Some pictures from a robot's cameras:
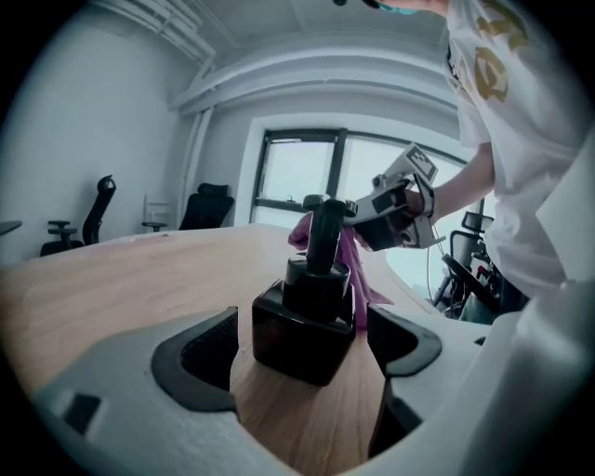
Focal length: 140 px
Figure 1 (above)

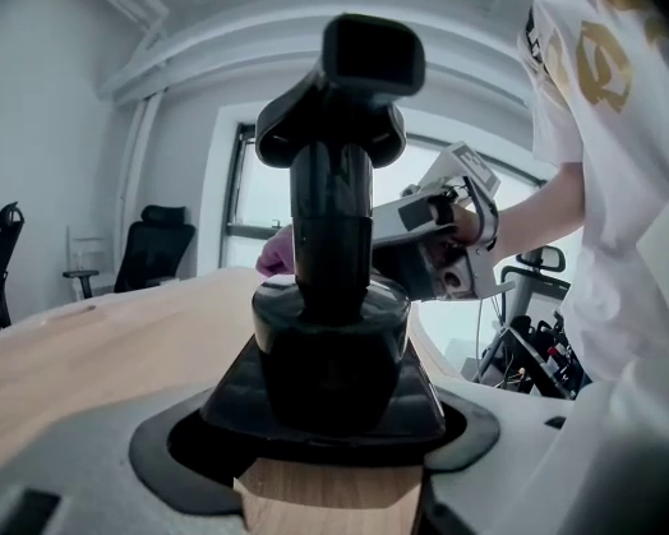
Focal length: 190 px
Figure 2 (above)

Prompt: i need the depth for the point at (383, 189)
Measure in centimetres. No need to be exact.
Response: 134 cm

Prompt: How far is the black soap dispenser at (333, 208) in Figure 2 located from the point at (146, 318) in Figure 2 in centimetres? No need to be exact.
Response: 39 cm

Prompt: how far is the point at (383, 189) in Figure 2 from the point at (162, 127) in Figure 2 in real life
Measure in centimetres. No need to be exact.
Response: 190 cm

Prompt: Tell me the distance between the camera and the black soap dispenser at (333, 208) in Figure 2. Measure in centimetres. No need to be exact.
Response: 7 cm

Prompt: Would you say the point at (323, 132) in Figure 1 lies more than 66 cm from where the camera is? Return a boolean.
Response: true

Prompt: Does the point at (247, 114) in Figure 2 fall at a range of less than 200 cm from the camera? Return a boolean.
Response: true

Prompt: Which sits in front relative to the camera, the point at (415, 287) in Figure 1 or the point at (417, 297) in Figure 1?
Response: the point at (417, 297) in Figure 1

